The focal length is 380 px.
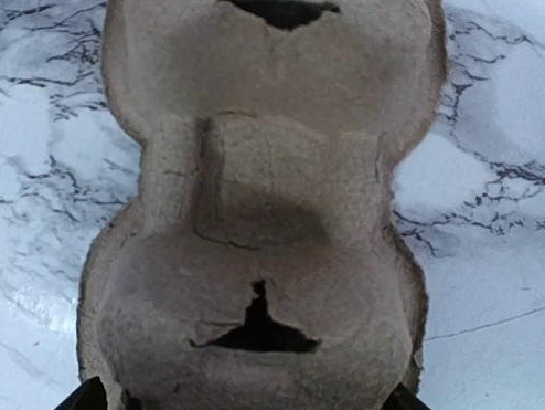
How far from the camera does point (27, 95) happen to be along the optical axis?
105 mm

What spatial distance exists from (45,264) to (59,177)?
2.9 cm

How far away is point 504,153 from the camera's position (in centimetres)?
10.9

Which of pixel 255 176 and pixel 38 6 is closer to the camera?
pixel 255 176

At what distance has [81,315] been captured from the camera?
106 mm

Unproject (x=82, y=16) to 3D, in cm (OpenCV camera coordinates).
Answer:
(-6.2, -6.4, 10.5)

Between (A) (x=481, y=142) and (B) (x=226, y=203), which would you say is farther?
(A) (x=481, y=142)

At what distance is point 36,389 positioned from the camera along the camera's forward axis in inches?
4.17

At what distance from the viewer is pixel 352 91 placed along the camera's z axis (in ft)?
0.242

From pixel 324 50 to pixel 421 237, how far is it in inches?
2.58

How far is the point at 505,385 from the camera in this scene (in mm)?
109

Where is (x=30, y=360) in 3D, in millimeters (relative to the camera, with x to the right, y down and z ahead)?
(-83, 55, 106)

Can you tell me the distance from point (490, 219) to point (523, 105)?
4.1 cm

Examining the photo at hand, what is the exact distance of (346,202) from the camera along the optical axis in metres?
0.085

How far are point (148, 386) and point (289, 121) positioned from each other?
59mm

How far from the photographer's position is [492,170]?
0.109 m

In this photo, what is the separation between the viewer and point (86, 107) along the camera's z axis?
0.106 metres

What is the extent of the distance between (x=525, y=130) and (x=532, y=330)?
6.9cm

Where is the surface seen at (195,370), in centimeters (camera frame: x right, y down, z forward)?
(-1.3, 2.8, 6.0)

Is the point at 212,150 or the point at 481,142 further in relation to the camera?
the point at 481,142
